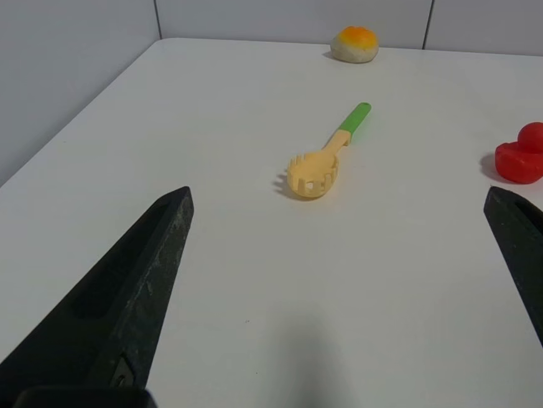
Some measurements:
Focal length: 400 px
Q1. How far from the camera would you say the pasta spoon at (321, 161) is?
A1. Approximately 32.2 cm

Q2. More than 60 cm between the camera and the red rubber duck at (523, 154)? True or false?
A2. False

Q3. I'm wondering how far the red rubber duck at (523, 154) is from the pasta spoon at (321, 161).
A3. Approximately 16.7 cm

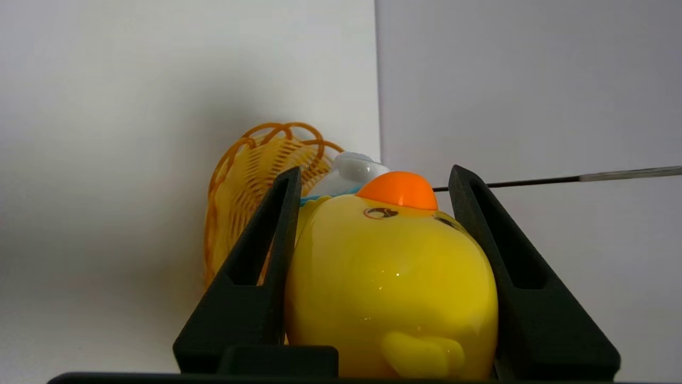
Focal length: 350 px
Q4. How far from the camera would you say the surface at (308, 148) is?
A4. Approximately 22.4 cm

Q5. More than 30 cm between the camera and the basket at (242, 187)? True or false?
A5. False

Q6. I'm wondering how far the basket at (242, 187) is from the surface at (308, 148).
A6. Approximately 4.9 cm

